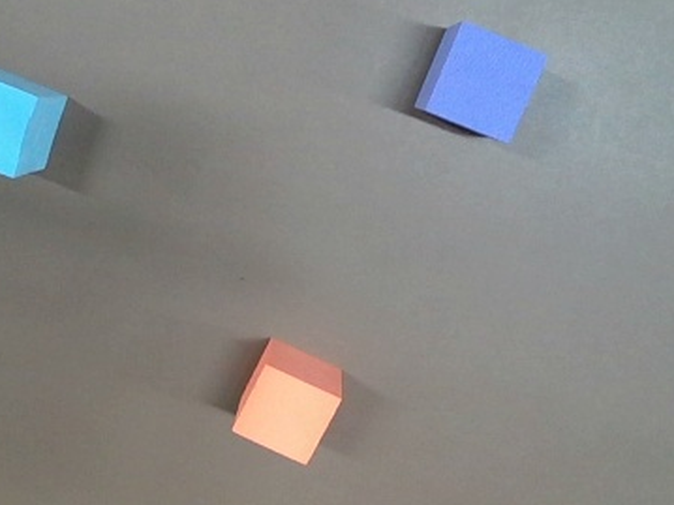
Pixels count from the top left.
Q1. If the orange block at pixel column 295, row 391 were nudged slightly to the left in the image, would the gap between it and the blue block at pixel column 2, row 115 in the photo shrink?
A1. Yes

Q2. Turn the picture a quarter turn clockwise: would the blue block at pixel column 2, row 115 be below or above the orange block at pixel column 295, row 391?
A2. Above

